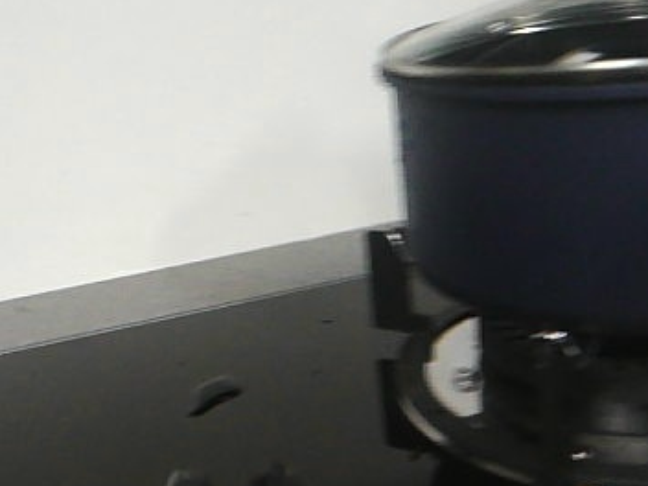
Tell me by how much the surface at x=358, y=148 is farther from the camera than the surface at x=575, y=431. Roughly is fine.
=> Roughly 29 cm.
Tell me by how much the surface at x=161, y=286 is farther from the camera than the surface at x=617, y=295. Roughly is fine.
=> Roughly 26 cm.
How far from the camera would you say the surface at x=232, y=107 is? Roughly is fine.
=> Roughly 58 cm.
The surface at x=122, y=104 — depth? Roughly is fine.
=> Roughly 55 cm.
